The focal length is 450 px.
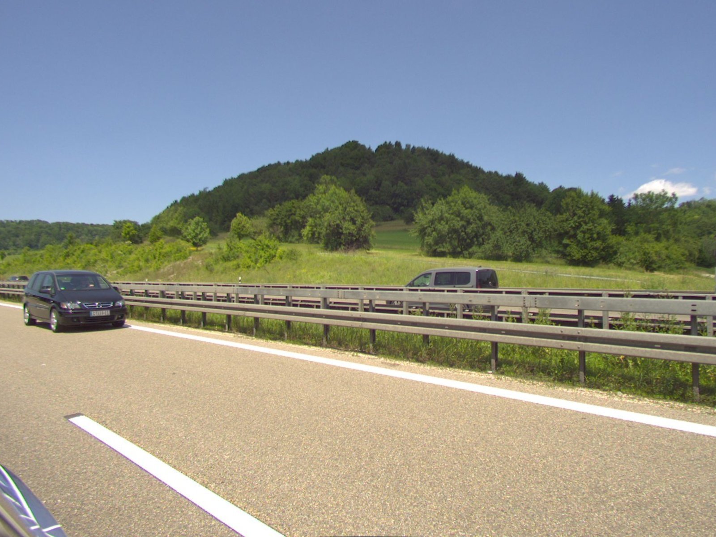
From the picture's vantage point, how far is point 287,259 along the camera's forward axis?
52.1 meters

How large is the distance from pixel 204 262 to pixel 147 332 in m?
59.9

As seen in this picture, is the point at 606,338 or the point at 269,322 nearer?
the point at 606,338

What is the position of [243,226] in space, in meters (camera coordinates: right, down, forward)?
(-16.65, -6.00, 65.30)

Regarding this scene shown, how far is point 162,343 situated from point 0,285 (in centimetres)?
2927

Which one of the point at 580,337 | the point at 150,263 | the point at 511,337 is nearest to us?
the point at 580,337

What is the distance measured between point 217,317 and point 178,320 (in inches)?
63.3

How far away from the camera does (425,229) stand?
222 ft

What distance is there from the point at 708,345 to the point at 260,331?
30.4 ft

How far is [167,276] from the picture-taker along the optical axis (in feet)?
217

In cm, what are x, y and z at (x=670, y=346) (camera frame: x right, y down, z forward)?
(372, 90, 523)

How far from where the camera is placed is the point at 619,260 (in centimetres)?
5660

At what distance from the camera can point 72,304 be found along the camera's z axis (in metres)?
12.4

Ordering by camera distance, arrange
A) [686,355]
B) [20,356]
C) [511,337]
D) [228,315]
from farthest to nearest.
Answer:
[228,315], [20,356], [511,337], [686,355]

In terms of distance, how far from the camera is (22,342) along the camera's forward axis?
409 inches

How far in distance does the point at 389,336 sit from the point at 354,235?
60.9m

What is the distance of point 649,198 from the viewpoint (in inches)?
2355

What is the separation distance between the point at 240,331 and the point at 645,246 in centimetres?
5901

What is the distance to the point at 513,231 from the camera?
61.2 m

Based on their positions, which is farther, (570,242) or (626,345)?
(570,242)

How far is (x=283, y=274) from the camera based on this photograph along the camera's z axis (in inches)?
1889

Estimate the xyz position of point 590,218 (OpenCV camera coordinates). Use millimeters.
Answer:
(30045, -6314, 56875)

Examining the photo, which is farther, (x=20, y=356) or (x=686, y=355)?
(x=20, y=356)
